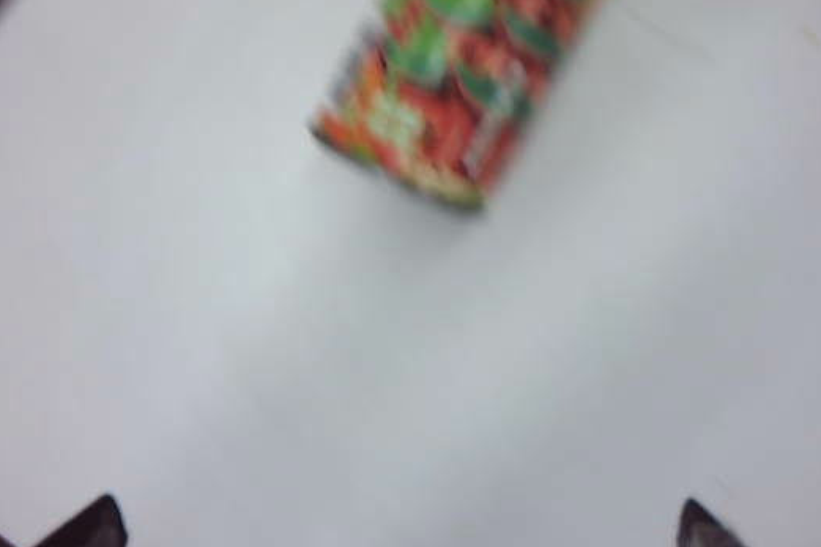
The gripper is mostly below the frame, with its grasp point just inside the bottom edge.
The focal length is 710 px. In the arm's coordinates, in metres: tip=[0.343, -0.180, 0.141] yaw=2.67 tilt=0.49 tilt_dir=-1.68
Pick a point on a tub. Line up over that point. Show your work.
Tub: at (481, 32)
Spot straight below the gripper: (529, 315)
Error right in the image ≈ -0.010 m
Error up in the image ≈ 0.092 m
Image right, in the arm's axes = (cos(yaw), sin(yaw)) = (cos(2.67), sin(2.67)) = (-0.891, 0.454)
Image up, in the arm's axes = (-sin(yaw), cos(yaw)) = (-0.454, -0.891)
Move = error right × image right + error up × image up = -0.010 × (-0.891, 0.454) + 0.092 × (-0.454, -0.891) = (-0.033, -0.087) m
Goal = tip + move = (0.343, -0.180) + (-0.033, -0.087) = (0.310, -0.267) m
Distance to move = √((-0.033)² + (-0.087)²) = 0.093 m
Lined up before the move (within 0.02 m)? 0.093 ≥ 0.02, so no
